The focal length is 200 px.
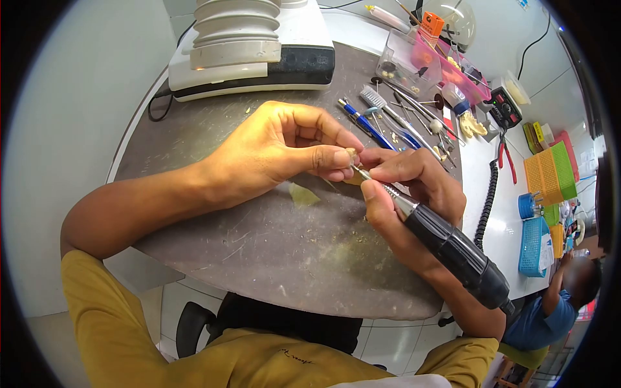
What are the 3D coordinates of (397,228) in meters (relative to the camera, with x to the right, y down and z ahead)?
(0.064, 0.019, 0.132)

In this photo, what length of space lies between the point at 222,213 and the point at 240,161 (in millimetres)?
77

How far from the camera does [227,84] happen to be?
179 mm

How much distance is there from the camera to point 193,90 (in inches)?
6.88

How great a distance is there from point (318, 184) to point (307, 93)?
122 millimetres

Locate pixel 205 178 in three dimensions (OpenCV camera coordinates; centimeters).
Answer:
(-7.4, -1.7, 12.9)

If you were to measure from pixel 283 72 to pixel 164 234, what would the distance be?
0.704 ft

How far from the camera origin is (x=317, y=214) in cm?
19.9

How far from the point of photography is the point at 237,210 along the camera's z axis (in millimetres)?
188

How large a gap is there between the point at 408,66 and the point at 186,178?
379 mm

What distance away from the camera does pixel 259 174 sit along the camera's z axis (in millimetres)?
134

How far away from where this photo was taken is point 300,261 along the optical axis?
18.9cm

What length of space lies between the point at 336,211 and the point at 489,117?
45.4 centimetres

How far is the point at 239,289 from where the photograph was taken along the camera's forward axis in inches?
6.87

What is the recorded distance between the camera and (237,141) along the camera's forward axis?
13.5 cm

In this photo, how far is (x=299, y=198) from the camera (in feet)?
0.66

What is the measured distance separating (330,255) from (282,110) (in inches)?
5.58

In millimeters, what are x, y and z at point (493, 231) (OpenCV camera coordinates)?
(335, 53, 239)
